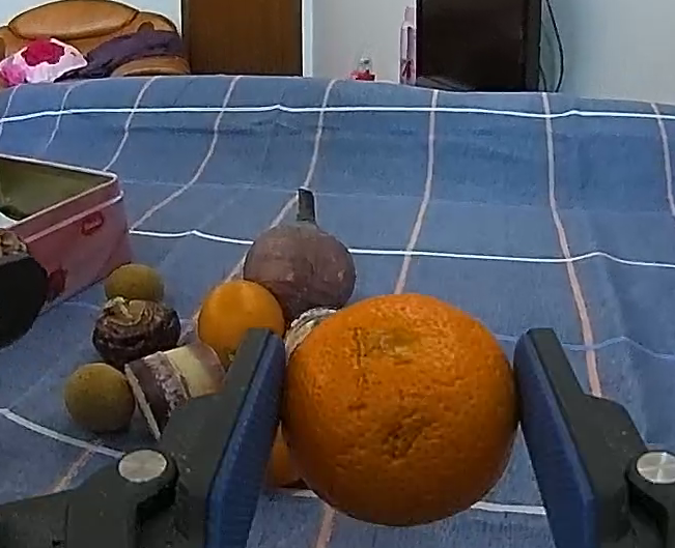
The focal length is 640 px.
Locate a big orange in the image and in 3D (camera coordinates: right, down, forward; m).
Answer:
[398, 408], at (0.010, 0.023, 0.104)

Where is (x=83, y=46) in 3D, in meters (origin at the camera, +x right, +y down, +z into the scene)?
(-1.576, -1.326, 3.481)

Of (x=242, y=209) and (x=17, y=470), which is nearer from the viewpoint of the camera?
(x=17, y=470)

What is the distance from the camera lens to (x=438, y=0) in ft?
6.502

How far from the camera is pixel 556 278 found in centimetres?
31.8

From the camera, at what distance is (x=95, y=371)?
222 mm

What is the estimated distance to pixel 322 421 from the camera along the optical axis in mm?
108

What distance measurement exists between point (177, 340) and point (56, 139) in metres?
0.375

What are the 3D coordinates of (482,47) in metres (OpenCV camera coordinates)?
(0.430, -0.672, 1.778)

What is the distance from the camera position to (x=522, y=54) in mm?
1593

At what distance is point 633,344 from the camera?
252mm

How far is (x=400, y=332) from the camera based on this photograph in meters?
0.114

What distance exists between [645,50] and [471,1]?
650 mm

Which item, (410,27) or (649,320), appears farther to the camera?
(410,27)

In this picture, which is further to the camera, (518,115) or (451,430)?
(518,115)

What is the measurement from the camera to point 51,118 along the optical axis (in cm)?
56.4

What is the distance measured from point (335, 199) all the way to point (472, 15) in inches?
63.06
